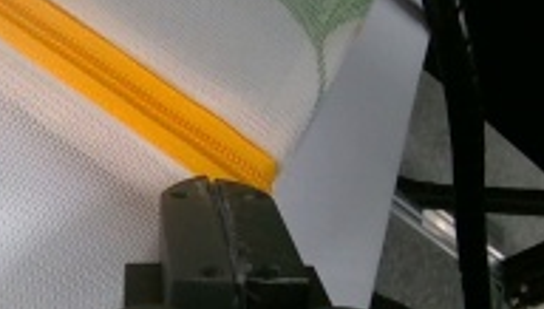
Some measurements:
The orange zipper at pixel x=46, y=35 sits 11.1 centimetres from the camera.
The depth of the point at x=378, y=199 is 15.5 centimetres.
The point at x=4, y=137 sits 9.9 centimetres from the camera.
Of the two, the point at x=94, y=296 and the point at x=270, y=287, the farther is the point at x=94, y=296.
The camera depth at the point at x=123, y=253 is 10.3 centimetres.
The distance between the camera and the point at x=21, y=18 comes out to 11.0 centimetres.
